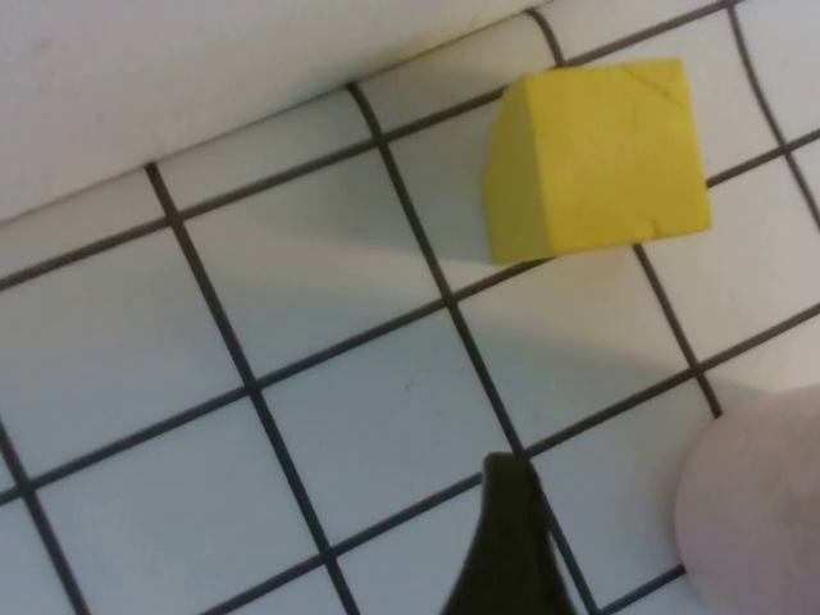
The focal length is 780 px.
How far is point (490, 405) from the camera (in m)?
0.221
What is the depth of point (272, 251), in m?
0.216
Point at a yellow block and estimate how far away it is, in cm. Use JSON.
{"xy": [596, 154], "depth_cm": 18.3}
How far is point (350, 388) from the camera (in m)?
0.215
